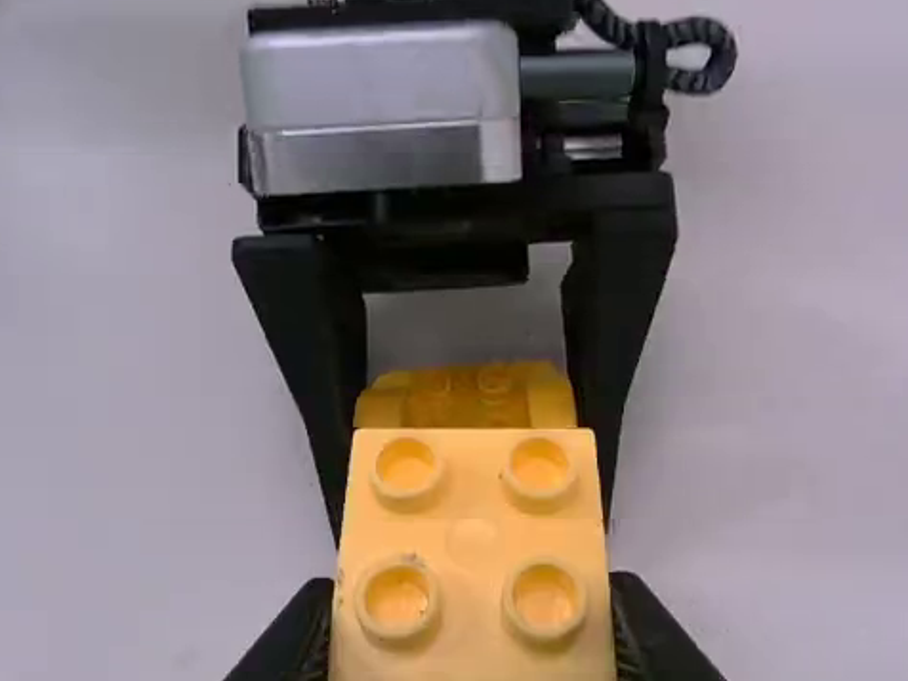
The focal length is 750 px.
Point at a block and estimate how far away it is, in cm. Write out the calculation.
Position in the image: (472, 645)
Edges: (334, 611), (609, 611)
Apparent span = 609 - 334 = 275 px
Actual span ≈ 3.1 cm
Depth = focal length · actual span / apparent span = 750 · 3.1 / 275 = 8.5 cm
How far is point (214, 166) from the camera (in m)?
0.29
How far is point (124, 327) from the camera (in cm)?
24.6
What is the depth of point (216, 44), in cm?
34.7
